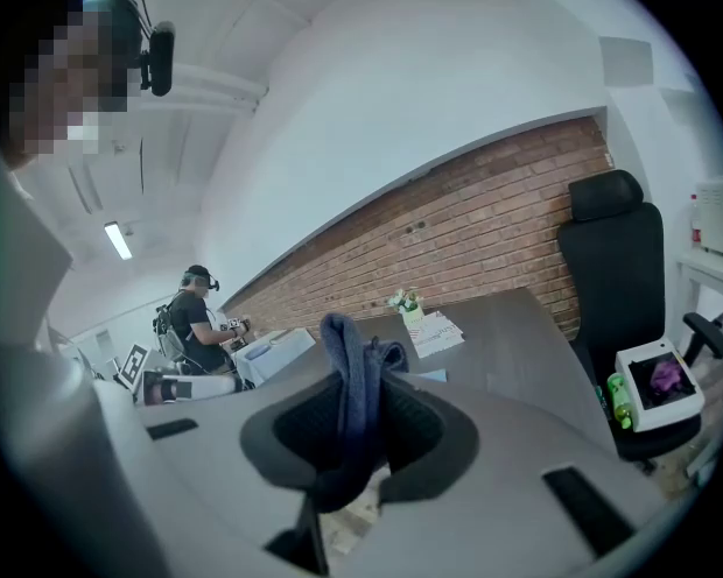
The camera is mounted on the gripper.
Input: How far away from the viewer does the cloth at <353, 369> sit? No need to be exact. Answer in a sentence.
Output: The estimated depth of the cloth at <353, 369> from the camera is 9 cm.
Input: How far away from the viewer does the surface at <283, 178> sit? No need to be exact. Answer in a sentence.
Output: The estimated depth of the surface at <283, 178> from the camera is 104 cm.
Input: How far away from the viewer does the surface at <208, 219> sit? No need to be exact. Answer in a sentence.
Output: The estimated depth of the surface at <208, 219> from the camera is 209 cm.
Input: How far away from the viewer does the surface at <455, 139> sit? No need to be exact. Answer in a sentence.
Output: The estimated depth of the surface at <455, 139> from the camera is 52 cm.
Input: How far away from the viewer does the surface at <450, 314> sit? No need to be exact. Answer in a sentence.
Output: The estimated depth of the surface at <450, 314> from the camera is 77 cm.
Input: How far away from the viewer does the surface at <352, 218> sit? No need to be exact. Answer in a sentence.
Output: The estimated depth of the surface at <352, 218> from the camera is 103 cm.
